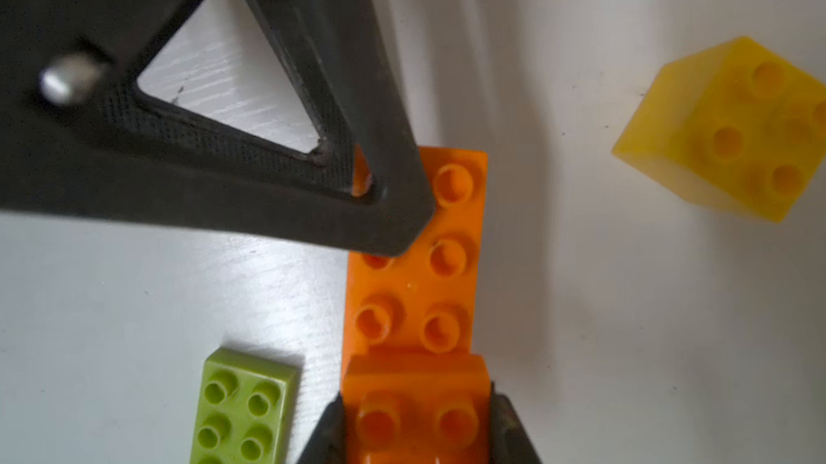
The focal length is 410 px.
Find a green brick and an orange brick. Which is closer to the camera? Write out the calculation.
Green brick: pixel (249, 388), depth ≈ 15.1 cm
Orange brick: pixel (413, 293), depth ≈ 9.6 cm
Compare the depths: 9.6 < 15.1
Closer to the camera: orange brick
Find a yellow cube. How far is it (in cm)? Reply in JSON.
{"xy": [737, 124], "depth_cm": 9.8}
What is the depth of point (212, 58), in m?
0.146
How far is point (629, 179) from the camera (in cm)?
14.4
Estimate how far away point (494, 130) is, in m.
0.144
